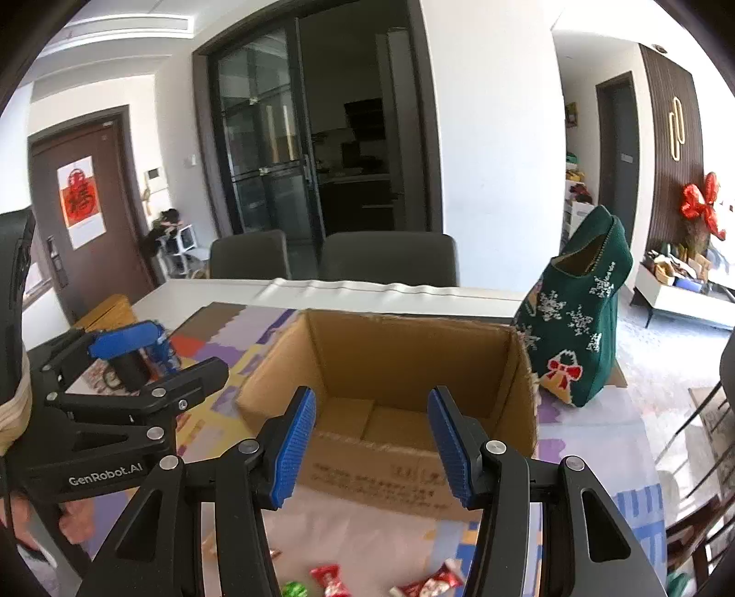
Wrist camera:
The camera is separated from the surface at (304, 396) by 11.1 centimetres.
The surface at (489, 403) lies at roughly 30.9 centimetres from the camera.
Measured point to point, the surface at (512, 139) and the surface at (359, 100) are 266.4 centimetres apart.
